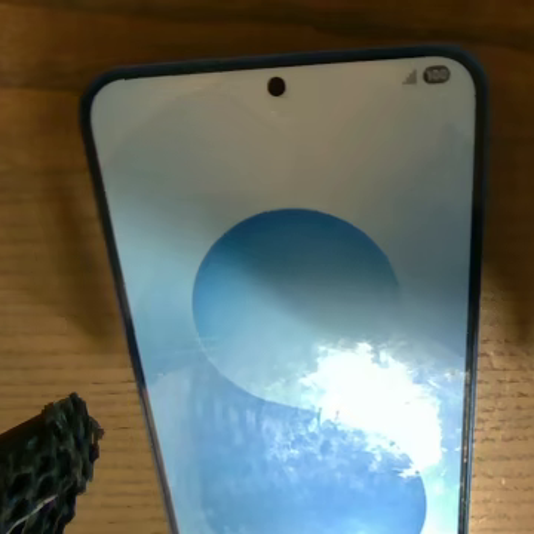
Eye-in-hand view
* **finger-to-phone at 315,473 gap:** 2.5 cm
